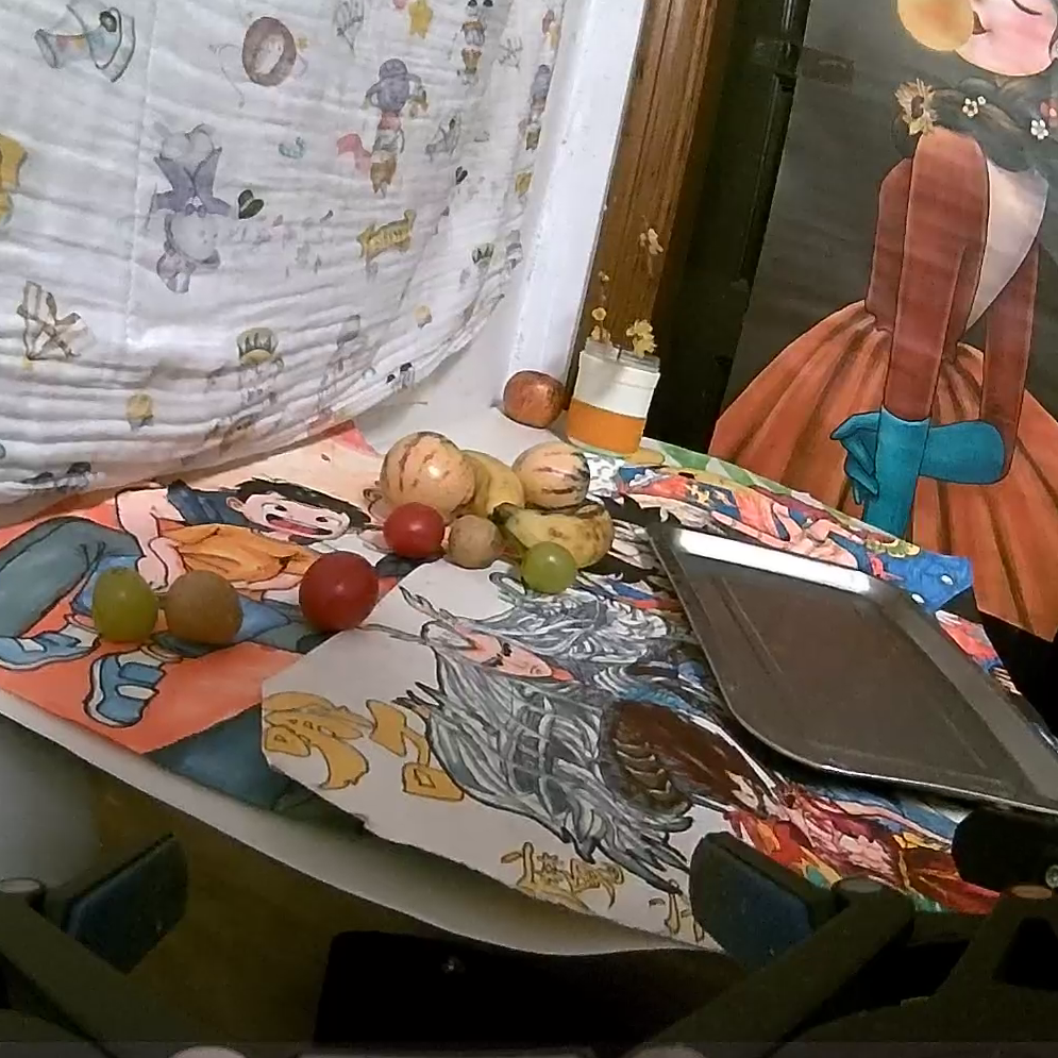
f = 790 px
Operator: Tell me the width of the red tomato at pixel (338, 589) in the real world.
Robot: About 28 millimeters, judging by the image.
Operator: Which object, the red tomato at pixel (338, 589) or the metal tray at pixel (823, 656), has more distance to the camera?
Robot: The metal tray, I'd say.
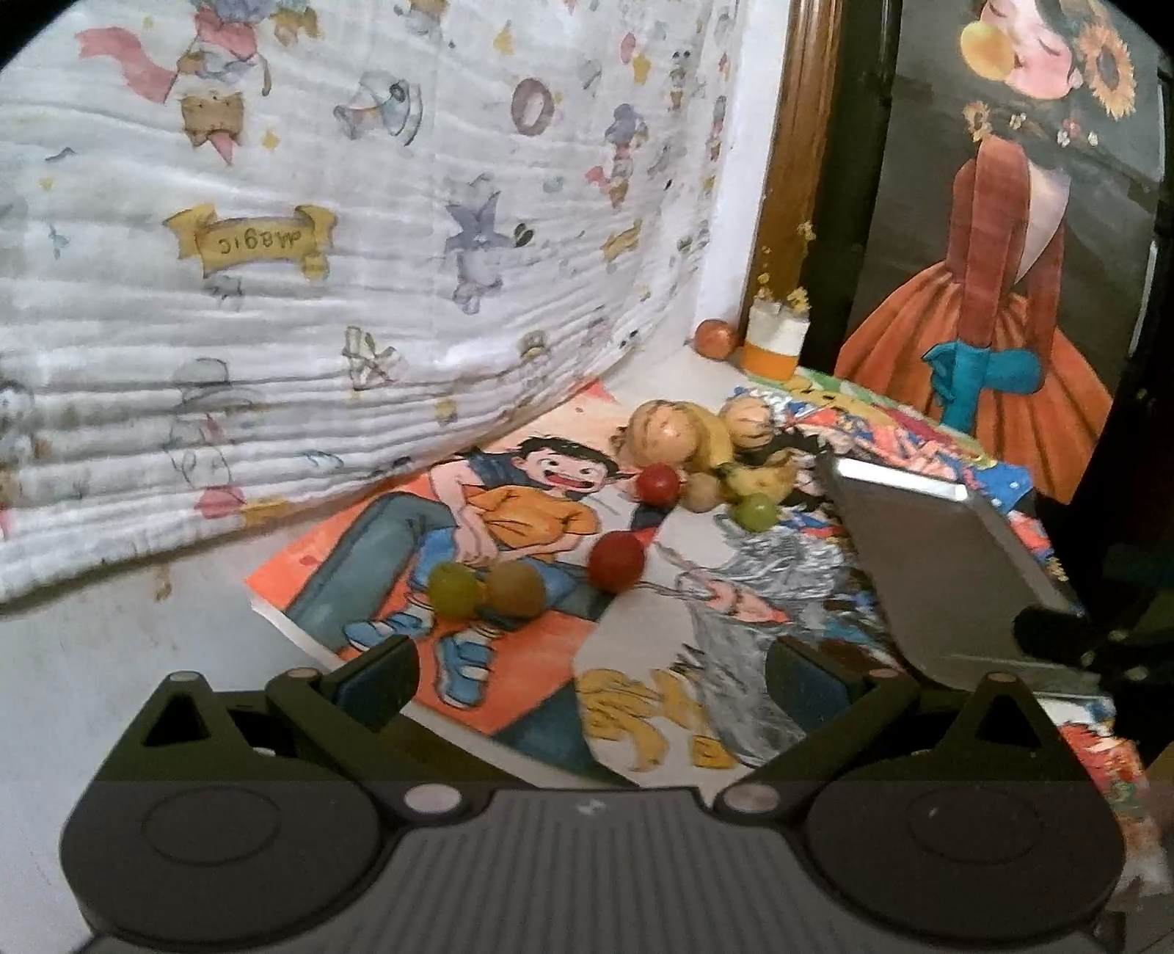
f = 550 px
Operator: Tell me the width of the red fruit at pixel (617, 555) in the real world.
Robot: About 28 millimeters, judging by the image.
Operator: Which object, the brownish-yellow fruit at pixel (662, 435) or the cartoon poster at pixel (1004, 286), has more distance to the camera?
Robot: The cartoon poster, I'd say.
